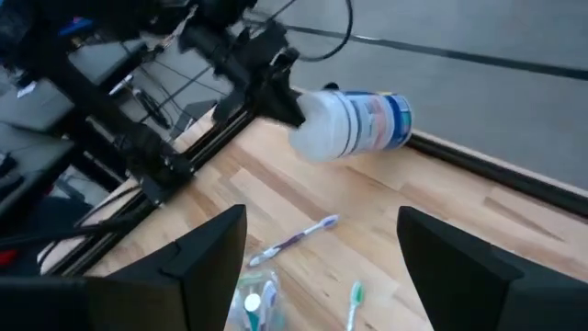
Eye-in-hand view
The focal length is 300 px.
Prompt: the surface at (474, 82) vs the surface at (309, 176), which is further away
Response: the surface at (474, 82)

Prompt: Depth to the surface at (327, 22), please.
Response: 2.89 meters

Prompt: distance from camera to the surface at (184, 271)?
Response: 0.06 meters

